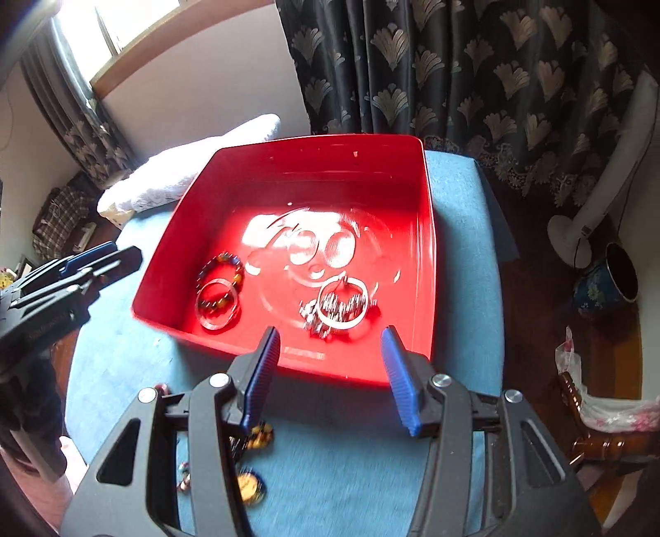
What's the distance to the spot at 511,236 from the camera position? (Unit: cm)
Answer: That's 39.1 cm.
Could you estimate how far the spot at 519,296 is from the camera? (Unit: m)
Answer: About 0.686 m from the camera.
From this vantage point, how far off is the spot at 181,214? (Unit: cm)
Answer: Close to 23.7 cm.
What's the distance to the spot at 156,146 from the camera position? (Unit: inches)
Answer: Roughly 43.5 in.
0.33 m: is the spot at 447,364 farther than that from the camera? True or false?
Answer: False.
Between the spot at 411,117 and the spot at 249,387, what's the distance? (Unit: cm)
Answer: About 80.1 cm apart.
